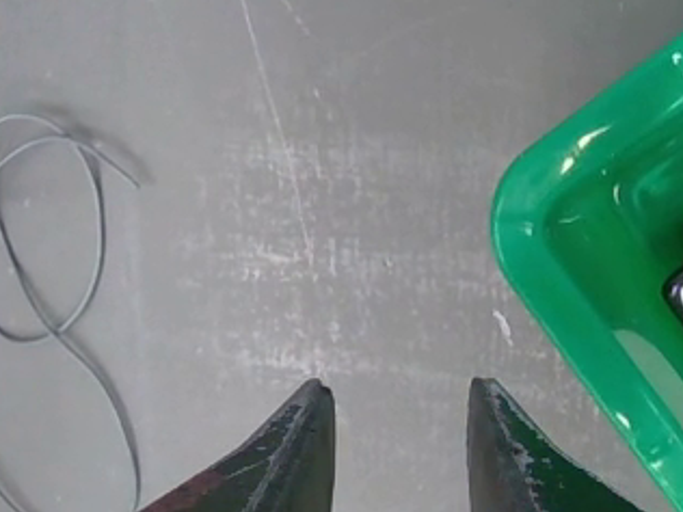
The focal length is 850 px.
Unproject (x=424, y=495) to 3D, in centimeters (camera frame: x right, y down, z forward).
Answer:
(2.6, 7.5, 26.0)

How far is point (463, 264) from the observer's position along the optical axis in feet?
0.786

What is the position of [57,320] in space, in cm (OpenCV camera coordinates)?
(-10.0, 2.3, 31.0)

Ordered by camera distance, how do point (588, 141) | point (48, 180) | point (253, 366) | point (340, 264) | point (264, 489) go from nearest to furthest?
point (264, 489) < point (588, 141) < point (340, 264) < point (253, 366) < point (48, 180)

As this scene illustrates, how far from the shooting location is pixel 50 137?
0.962 feet

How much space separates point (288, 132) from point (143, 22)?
59 millimetres

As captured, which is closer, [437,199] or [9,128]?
[437,199]

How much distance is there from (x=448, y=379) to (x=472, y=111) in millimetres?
78

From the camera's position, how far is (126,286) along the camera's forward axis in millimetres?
293

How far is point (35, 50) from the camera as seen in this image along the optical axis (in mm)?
289

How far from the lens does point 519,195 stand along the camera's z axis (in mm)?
164

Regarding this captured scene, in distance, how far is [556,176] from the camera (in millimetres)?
160

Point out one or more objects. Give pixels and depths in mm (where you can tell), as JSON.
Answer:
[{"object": "dark cable", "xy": [35, 294]}, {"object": "green tray", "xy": [638, 253], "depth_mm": 203}]

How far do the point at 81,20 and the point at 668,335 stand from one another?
20.4cm

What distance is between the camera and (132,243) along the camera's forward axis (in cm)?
28.8

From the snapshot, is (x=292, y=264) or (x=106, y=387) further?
(x=106, y=387)

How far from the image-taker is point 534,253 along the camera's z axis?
165 millimetres

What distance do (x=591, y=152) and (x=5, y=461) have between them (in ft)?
0.890
